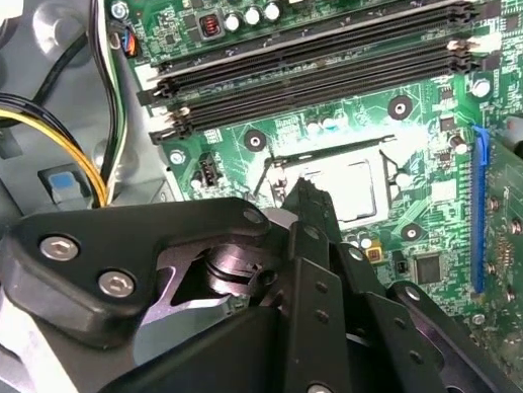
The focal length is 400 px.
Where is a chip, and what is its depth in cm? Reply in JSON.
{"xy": [427, 264], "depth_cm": 24.9}
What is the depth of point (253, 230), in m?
0.11
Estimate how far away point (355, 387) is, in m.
0.08
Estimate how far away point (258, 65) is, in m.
0.19
